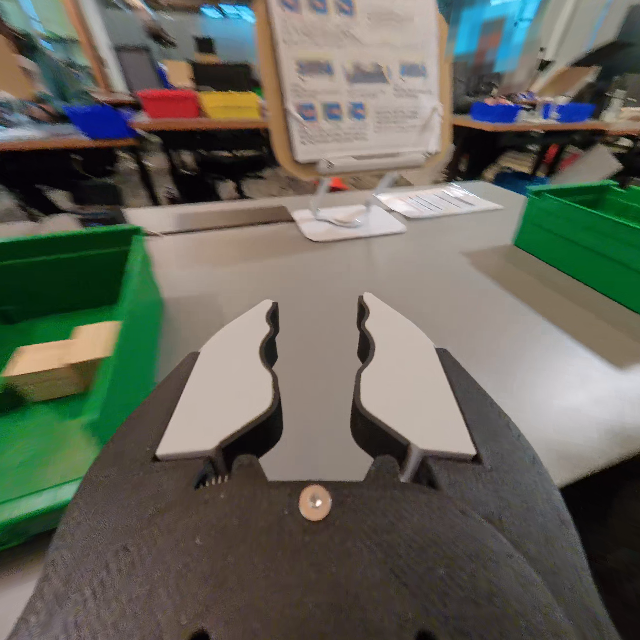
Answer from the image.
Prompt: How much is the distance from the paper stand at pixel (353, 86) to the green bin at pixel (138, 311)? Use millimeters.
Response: 454 millimeters

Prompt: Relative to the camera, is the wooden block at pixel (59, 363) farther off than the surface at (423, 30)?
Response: No

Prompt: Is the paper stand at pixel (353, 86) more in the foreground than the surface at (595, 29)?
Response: Yes

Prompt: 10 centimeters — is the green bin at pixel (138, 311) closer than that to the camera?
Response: No

